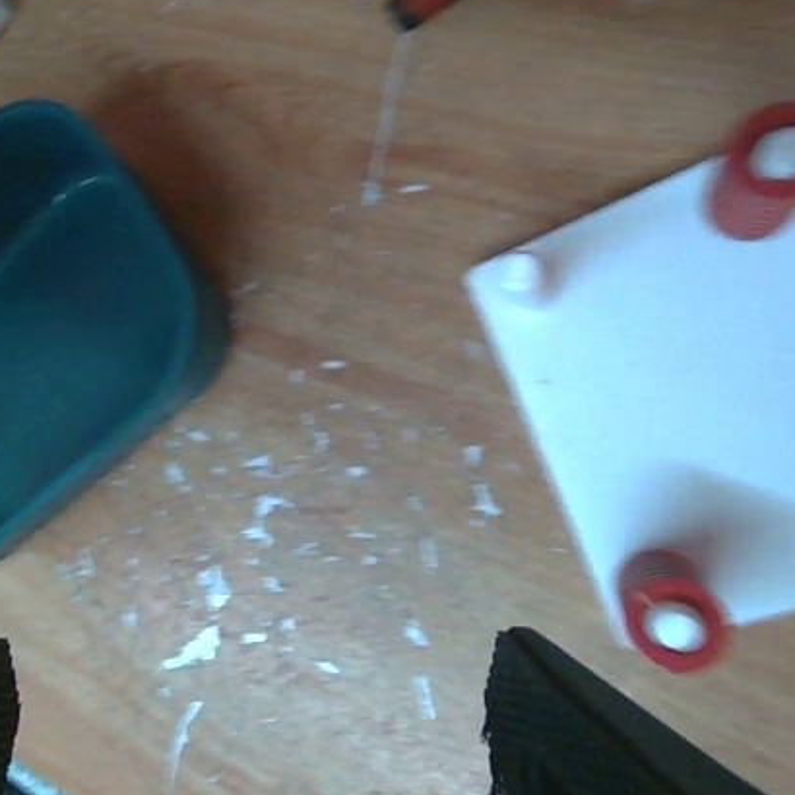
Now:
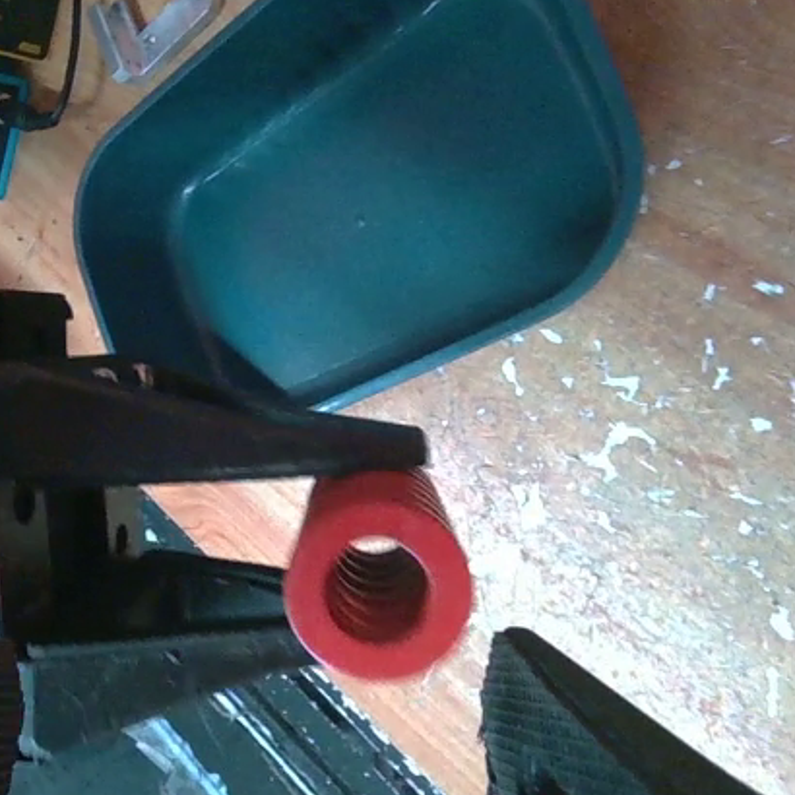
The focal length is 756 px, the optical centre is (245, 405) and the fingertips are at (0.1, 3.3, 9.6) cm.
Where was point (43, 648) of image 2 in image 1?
out of view
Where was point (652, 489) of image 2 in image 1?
[300, 546]
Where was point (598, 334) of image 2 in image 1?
[231, 427]
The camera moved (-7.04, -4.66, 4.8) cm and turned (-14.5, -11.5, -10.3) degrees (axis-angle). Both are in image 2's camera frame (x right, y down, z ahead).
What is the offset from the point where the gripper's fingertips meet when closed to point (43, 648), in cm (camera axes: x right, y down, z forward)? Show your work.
In image 1: out of view, so can't triangulate
Estimated depth ~ 13.4 cm
Right of the camera = (x - centre x) * depth / focal length = (43 - 245) * 13.4 / 756 = -3.6 cm
Down from the camera = (y - centre y) * depth / focal length = (648 - 405) * 13.4 / 756 = 4.3 cm
From the fingertips = (right, down, depth) - fingertips = (-3.6, 4.3, 13.4) - (0.1, 3.3, 9.6) = (-3.7, 1.0, 3.8) cm
If I closed now, would that point be between the fingertips? no
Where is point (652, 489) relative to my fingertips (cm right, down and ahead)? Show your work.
In image 1: (300, 546)
Lens distortion: small
Corrected for the turn = (300, 546) rotated by (14.5, 11.5, 10.3) degrees = (445, 376)
Shift in x = 445 - 652 = -207 px
Pixels from centre = 445 - 245 = 200 px
Depth = (focal length * move right - pixels from centre * move ahead) / shift = (756 * (-7.04) - 200 * 4.8) / (-207) = (-5322.24 - 960) / (-207) = -6282.24 / (-207) = 30.3 cm
Right of the camera ~ 16.5 cm
Down from the camera ~ 3.4 cm
From the fingertips = (right, down, depth) - fingertips = (16.5, 3.4, 30.3) - (0.1, 3.3, 9.6) = (16.4, 0.1, 20.7) cm
If I closed now, would that point be between the fingertips? no
